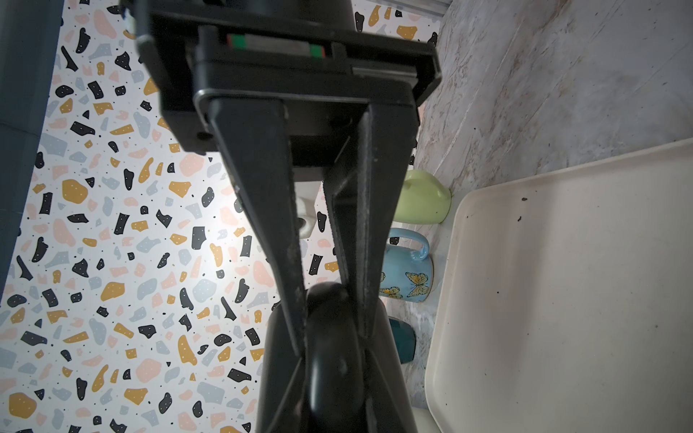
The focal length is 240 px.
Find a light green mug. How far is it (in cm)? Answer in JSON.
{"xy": [424, 197], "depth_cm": 37.6}
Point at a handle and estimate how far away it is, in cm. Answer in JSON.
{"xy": [419, 254], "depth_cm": 39.7}
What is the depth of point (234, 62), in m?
0.066
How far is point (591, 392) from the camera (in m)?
0.155
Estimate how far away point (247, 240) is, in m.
0.638
